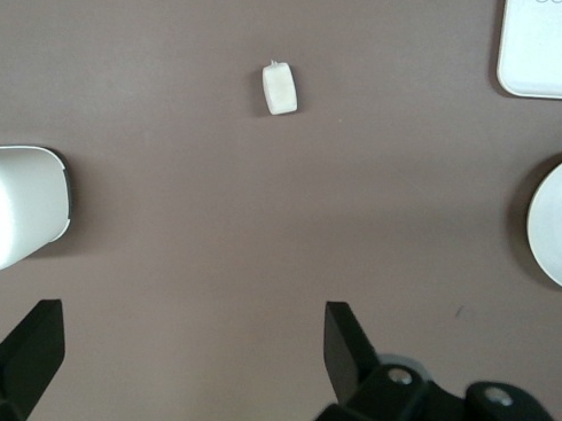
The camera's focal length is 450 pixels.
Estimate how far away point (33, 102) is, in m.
0.61
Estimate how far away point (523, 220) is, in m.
0.60
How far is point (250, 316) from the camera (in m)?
0.62
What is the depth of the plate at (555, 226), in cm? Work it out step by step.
True size ≈ 14.9 cm
Edges: (556, 169), (556, 281)
Size in the image = 281 - 169 = 112 px
Depth = focal length · true size / size in the image = 450 · 14.9 / 112 = 59.9 cm
